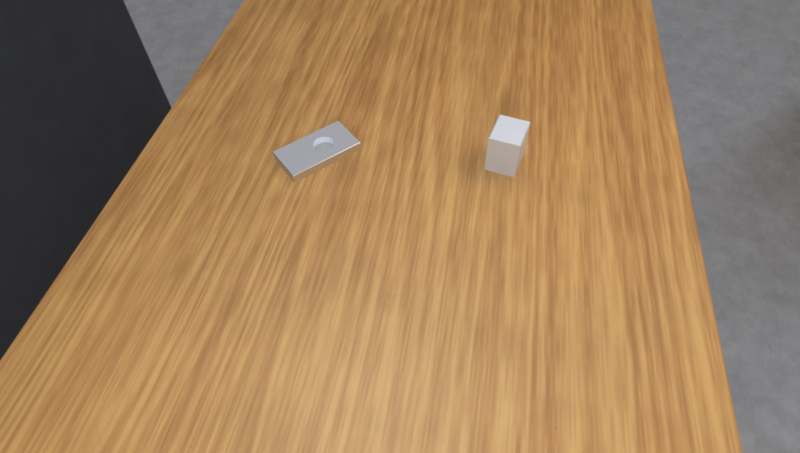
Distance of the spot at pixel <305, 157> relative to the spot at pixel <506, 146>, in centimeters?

About 18.6 centimeters

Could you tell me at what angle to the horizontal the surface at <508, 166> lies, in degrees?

About 90°

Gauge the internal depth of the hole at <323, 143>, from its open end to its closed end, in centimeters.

About 0.7 centimeters

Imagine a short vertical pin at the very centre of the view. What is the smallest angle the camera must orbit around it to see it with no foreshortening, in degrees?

About 51°

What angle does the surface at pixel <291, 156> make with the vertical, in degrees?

About 90°

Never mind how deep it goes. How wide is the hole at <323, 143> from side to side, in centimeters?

About 2.0 centimeters

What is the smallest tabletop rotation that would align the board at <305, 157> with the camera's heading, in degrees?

About 56°

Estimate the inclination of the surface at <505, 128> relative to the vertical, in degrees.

About 90°

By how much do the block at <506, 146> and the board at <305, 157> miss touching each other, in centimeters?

About 12.1 centimeters

